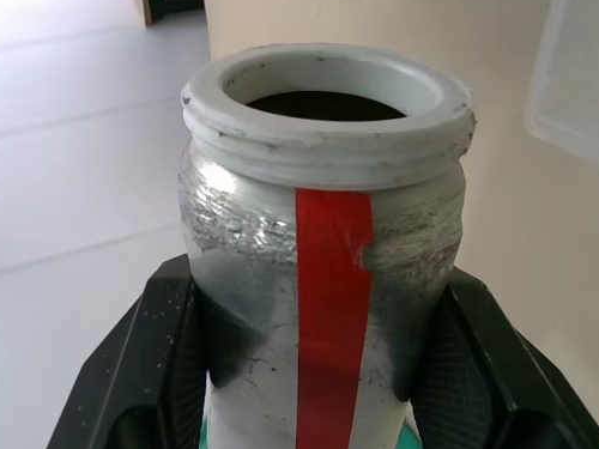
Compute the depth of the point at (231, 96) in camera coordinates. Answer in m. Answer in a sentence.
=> Seen from the camera, the point at (231, 96) lies at a depth of 0.073 m.
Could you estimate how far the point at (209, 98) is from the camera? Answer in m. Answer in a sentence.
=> From the lens, the point at (209, 98) is about 0.063 m away.
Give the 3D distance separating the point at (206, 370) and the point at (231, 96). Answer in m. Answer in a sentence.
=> The straight-line distance between the point at (206, 370) and the point at (231, 96) is 0.048 m.
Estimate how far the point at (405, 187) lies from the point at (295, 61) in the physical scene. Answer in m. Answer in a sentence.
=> The point at (405, 187) lies at a distance from the point at (295, 61) of about 0.030 m.
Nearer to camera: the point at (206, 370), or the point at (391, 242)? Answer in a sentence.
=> Comparing how far the point at (206, 370) and the point at (391, 242) are from the camera, the nearer is the point at (391, 242).
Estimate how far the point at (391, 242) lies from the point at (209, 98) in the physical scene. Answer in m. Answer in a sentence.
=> The distance of the point at (209, 98) from the point at (391, 242) is about 0.031 m.
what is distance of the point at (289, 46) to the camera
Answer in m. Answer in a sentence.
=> In this image, the depth of the point at (289, 46) is roughly 0.078 m.
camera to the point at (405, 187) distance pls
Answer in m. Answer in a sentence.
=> From the lens, the point at (405, 187) is about 0.061 m away.
